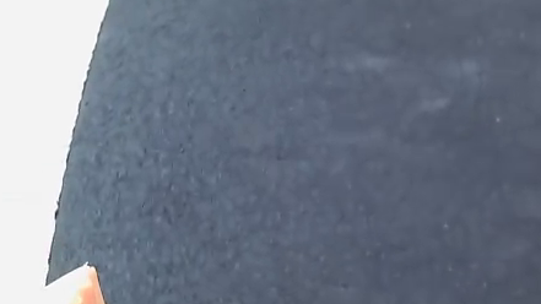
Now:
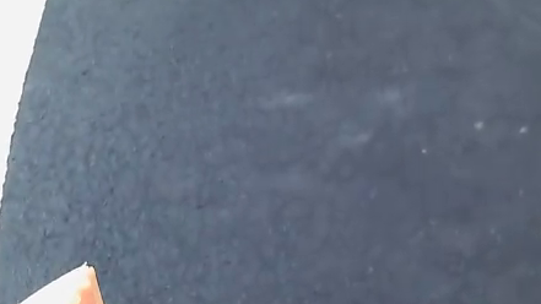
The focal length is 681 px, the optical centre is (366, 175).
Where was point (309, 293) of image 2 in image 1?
[386, 246]
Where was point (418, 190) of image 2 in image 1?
[492, 155]
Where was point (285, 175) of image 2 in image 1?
[365, 133]
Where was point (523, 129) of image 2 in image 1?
out of view
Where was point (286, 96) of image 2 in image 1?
[367, 60]
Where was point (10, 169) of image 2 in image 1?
[82, 114]
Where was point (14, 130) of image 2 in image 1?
[87, 77]
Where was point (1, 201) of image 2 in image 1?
[71, 144]
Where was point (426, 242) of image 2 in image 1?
[499, 203]
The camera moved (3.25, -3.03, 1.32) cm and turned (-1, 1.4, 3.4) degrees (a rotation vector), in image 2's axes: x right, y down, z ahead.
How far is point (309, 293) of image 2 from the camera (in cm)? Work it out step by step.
Same point in image 1: (386, 246)
Lens distortion: small
Corrected for the turn = (386, 246) rotated by (1, -1.4, -3.4) degrees = (373, 233)
Disparity in x = 373 - 309 = 64 px
Pixels from centre = 373 - 366 = 7 px
Depth = (focal length * move right - pixels from centre * move ahead) / disparity = (681 * 3.25 - 7 * 1.32) / 64 = (2213.25 - 9.24) / 64 = 2204.01 / 64 = 34.4 cm
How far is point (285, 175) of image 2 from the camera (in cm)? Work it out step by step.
Same point in image 1: (365, 133)
Lens distortion: small
Corrected for the turn = (365, 133) rotated by (1, -1.4, -3.4) degrees = (346, 122)
Disparity in x = 346 - 285 = 61 px
Pixels from centre = 346 - 366 = -20 px
Depth = (focal length * move right - pixels from centre * move ahead) / disparity = (681 * 3.25 - (-20) * 1.32) / 61 = (2213.25 - (-26.4)) / 61 = 2239.65 / 61 = 36.7 cm
